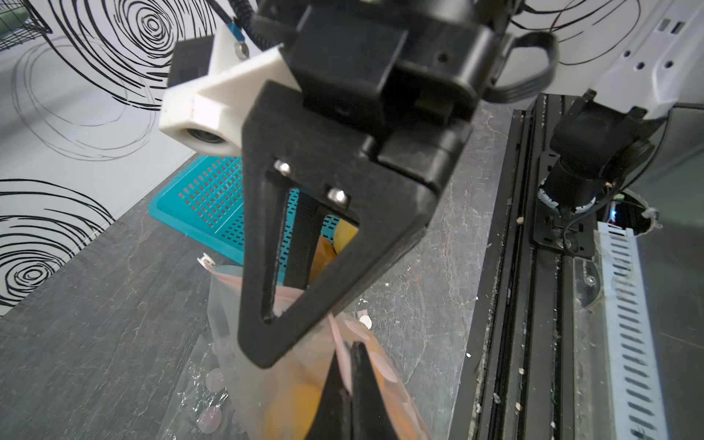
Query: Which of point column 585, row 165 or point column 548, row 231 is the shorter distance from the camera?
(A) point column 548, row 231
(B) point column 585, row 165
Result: (B) point column 585, row 165
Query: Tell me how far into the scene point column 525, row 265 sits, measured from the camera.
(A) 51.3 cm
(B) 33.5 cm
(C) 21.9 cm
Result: (B) 33.5 cm
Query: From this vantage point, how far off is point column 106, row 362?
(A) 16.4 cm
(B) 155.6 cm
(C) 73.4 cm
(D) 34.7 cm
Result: (D) 34.7 cm
